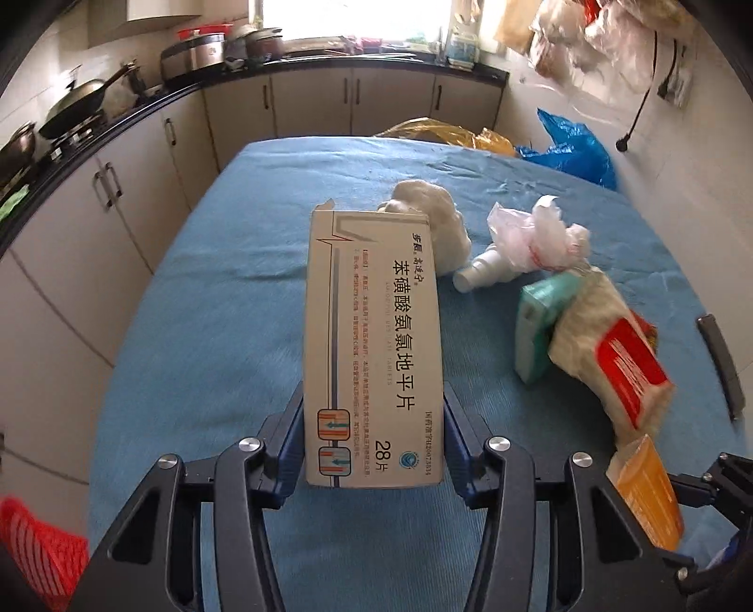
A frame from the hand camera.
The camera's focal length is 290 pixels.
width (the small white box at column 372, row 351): 2 inches.
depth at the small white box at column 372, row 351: 4 inches.
